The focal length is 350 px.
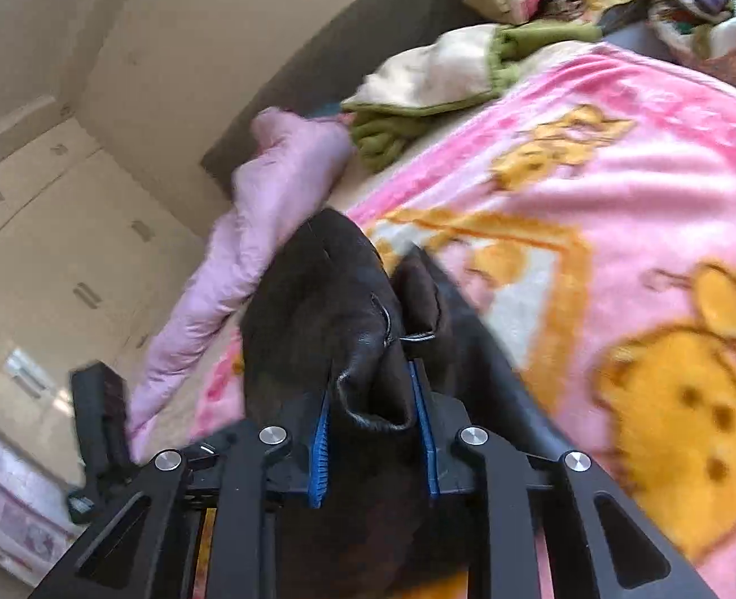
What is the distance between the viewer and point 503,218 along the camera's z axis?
358mm

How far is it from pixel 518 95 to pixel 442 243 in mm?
404

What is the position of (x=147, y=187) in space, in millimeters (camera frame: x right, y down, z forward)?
(-1991, -980, 2544)

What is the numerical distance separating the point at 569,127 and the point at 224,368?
0.777 m

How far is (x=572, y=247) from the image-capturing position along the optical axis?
0.263m

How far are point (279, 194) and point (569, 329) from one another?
963 mm

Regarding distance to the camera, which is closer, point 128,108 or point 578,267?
point 578,267

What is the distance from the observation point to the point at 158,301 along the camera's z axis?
2.327 m

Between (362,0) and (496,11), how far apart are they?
0.791 meters

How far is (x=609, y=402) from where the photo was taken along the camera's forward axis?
164mm

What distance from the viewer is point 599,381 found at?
7.03 inches

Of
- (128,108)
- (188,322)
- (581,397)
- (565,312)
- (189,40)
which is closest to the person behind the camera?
(581,397)

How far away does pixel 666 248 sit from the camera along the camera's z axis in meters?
0.182

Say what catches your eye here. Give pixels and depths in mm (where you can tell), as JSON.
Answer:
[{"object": "garment", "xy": [331, 318]}, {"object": "blanket", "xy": [658, 194], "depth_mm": 207}, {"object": "filled bag", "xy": [714, 19]}]

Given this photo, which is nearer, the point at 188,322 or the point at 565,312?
the point at 565,312

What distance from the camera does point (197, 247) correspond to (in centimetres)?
286.5

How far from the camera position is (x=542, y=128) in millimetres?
421

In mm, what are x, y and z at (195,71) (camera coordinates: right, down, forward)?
(-1233, -1588, 1834)
